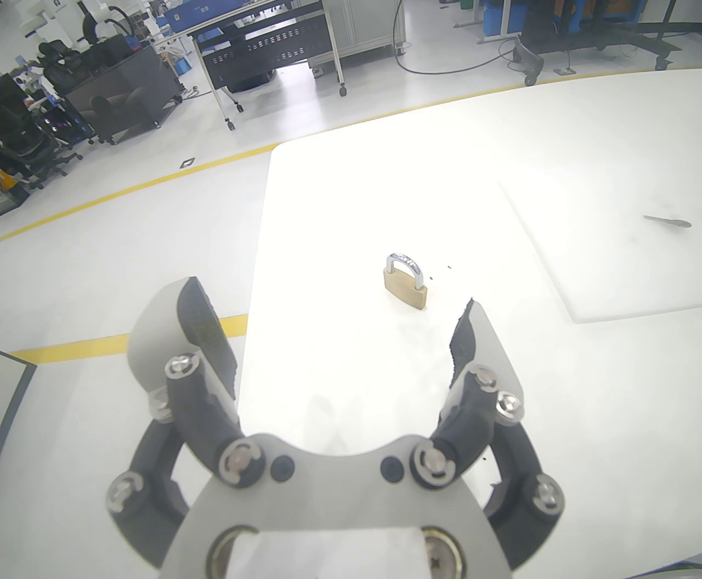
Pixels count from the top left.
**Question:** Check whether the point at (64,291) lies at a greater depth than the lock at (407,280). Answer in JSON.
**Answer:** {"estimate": true}

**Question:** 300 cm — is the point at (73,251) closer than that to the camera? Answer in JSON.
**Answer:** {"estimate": true}

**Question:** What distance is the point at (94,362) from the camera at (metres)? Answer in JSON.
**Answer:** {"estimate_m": 1.310}

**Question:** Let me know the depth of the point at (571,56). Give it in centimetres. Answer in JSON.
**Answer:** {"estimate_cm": 183.8}

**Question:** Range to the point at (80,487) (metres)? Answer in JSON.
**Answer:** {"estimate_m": 0.964}

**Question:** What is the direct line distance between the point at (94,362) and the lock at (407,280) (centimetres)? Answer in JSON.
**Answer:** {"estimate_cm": 176.7}

